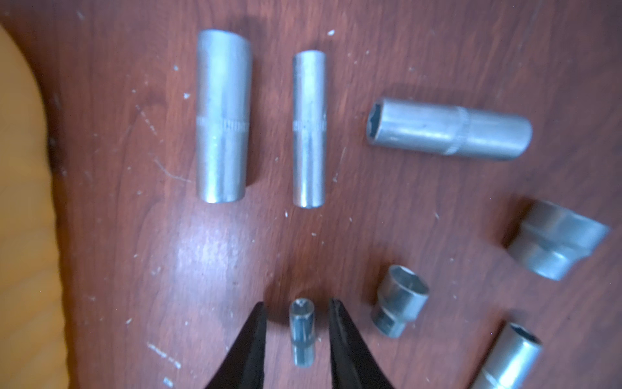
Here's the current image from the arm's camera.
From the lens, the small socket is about 0.092 m away.
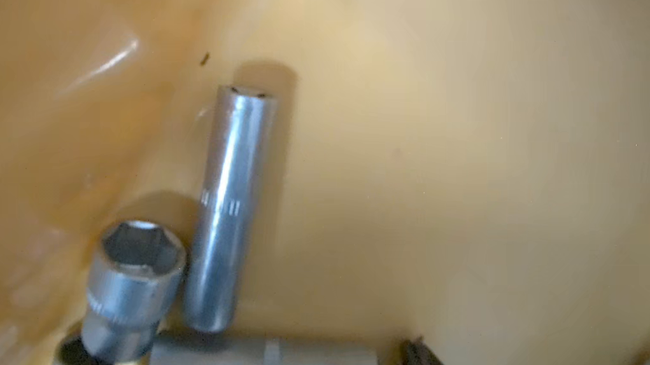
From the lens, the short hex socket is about 0.084 m away.
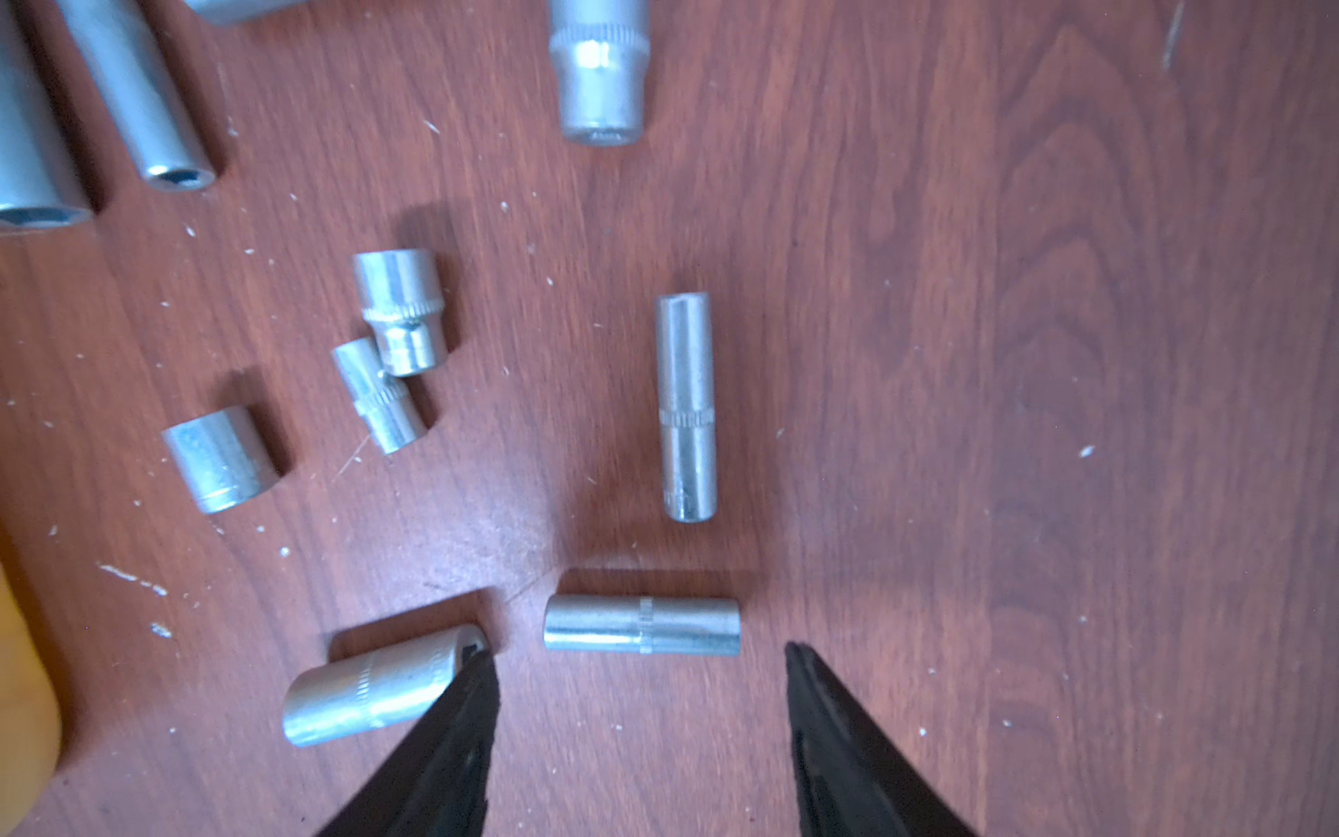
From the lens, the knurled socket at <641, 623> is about 0.108 m away.
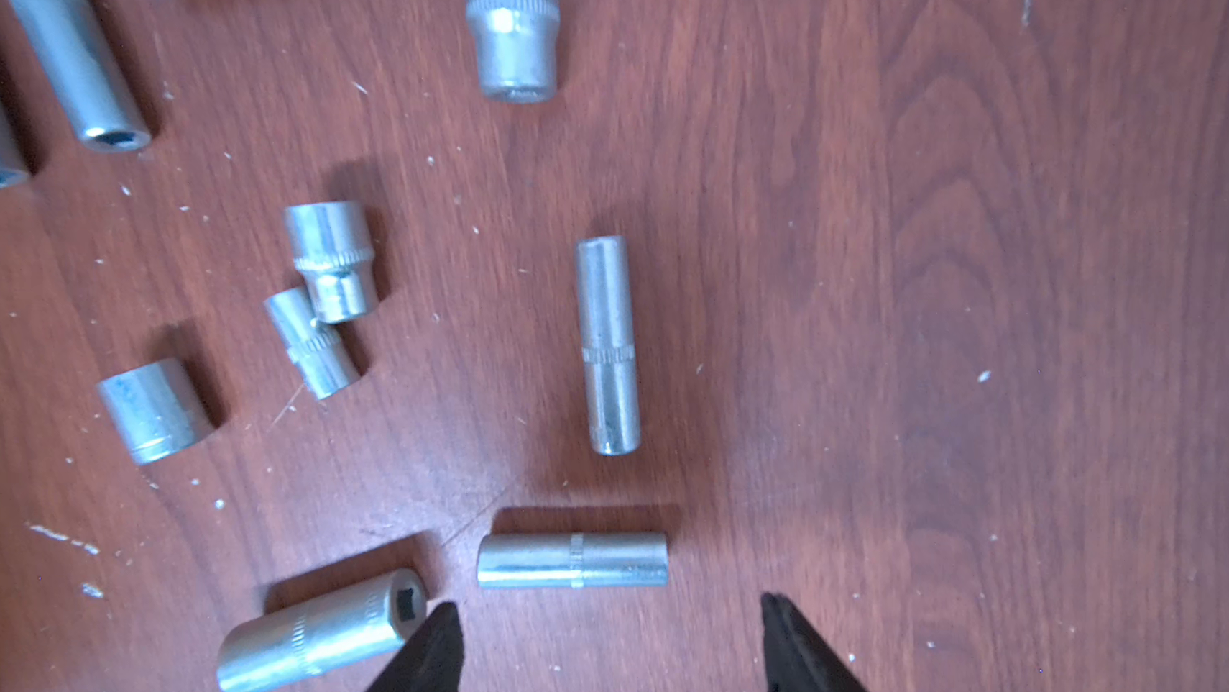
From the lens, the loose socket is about 0.115 m away.
